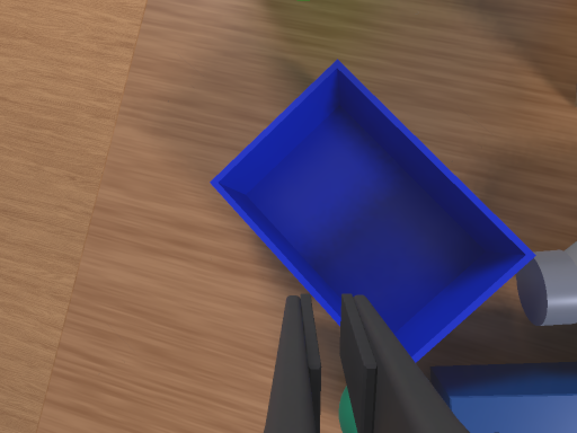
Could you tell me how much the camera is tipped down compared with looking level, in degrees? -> 82°
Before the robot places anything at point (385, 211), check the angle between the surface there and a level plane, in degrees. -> 0°
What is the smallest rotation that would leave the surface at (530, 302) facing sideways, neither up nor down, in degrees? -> 0°
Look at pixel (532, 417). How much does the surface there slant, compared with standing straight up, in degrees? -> 90°
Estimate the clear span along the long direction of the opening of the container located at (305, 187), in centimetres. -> 10.1 centimeters
